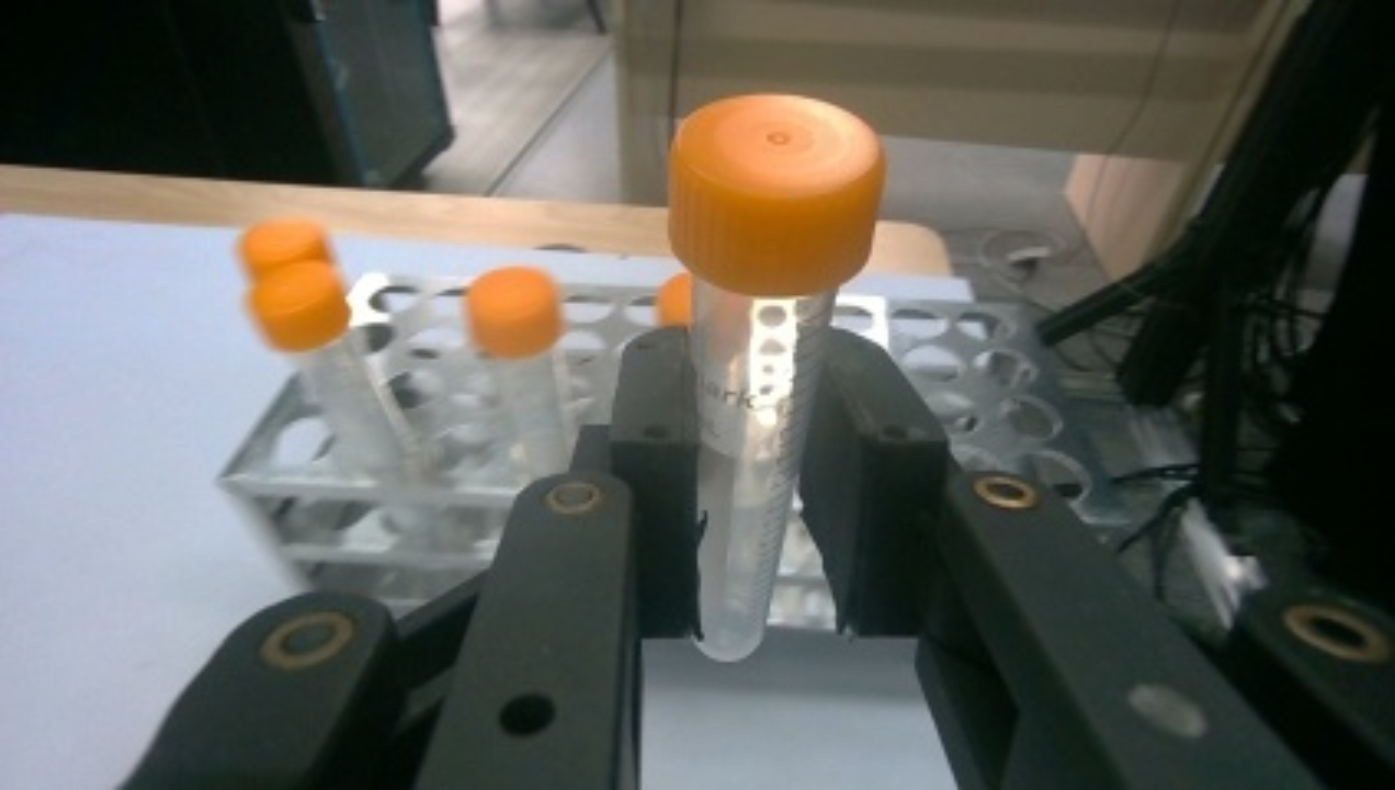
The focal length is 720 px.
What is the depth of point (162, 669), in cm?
22.8
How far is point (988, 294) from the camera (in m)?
1.67
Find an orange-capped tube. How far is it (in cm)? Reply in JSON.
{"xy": [287, 238], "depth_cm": 18.0}
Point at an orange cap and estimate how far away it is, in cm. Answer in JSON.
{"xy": [514, 294], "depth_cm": 15.6}
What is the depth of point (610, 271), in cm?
41.0
